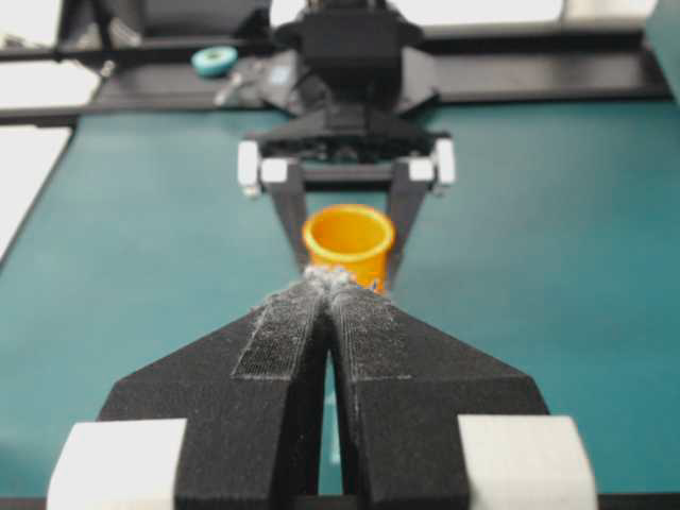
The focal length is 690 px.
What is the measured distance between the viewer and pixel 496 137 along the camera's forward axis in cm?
63.9

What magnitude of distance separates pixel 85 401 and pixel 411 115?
1.370 ft

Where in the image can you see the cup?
[347,243]

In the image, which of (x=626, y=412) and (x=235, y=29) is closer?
(x=626, y=412)

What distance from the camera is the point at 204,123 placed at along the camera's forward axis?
0.69m

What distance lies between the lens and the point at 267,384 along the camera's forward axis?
0.312 feet

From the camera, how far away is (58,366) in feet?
1.46

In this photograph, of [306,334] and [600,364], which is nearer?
[306,334]

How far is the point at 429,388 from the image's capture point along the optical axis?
9.3cm

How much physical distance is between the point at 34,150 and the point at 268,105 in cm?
23.1

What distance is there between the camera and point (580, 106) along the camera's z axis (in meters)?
0.68

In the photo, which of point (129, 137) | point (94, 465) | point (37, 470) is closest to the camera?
point (94, 465)

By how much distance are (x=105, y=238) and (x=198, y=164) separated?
0.391ft

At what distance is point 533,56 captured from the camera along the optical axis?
0.74m

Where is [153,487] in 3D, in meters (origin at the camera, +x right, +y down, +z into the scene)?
(-0.020, 0.025, 0.077)

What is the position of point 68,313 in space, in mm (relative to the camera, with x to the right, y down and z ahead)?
(-187, 34, 483)

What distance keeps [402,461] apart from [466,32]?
0.74m

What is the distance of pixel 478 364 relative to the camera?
10.1 centimetres
